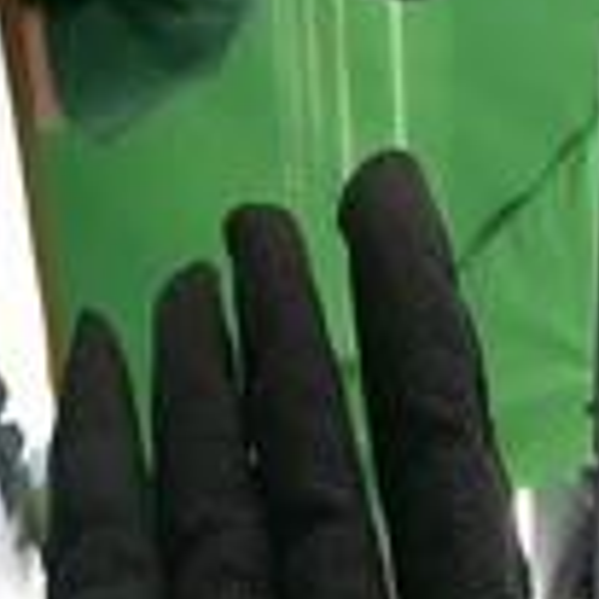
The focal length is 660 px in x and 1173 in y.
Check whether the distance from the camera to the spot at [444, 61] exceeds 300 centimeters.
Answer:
No
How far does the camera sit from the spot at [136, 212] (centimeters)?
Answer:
133.7 centimeters
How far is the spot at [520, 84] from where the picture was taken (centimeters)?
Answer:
133.5 centimeters
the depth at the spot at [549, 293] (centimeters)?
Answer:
141.7 centimeters
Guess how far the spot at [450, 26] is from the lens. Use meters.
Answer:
1.305 meters
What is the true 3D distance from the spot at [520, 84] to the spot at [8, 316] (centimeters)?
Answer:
116.0 centimeters
